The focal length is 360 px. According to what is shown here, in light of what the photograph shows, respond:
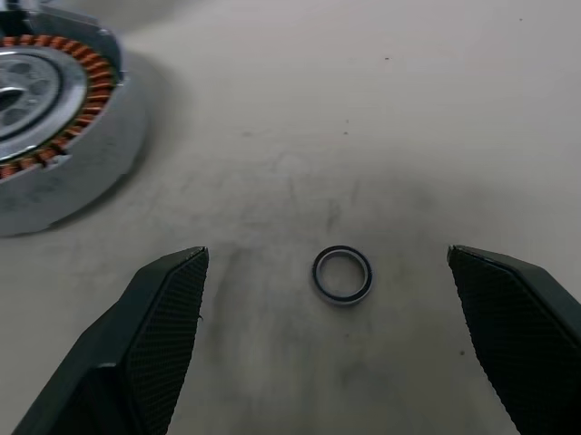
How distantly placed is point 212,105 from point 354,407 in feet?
0.392

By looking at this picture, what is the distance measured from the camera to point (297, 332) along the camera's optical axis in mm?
106

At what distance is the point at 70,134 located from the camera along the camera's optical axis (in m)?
0.117

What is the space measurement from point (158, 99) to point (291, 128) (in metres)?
0.058

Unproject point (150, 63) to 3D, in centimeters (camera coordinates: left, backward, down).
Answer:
(5.9, -15.6, -6.7)

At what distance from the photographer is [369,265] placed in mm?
115

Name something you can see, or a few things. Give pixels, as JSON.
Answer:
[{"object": "small ring", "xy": [342, 275]}]

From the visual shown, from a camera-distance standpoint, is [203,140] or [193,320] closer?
[193,320]

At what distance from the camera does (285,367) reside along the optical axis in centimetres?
10.1

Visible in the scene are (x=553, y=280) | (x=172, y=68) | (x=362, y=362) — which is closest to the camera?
(x=553, y=280)

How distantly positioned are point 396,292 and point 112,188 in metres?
0.105

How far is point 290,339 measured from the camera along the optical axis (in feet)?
0.343

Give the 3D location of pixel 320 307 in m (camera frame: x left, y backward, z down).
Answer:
(-0.011, -0.109, 0.028)

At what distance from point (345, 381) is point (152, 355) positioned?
0.188 ft

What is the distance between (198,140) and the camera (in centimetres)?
13.9

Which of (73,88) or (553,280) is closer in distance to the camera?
(553,280)

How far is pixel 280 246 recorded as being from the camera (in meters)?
0.118

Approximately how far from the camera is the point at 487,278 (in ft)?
0.265
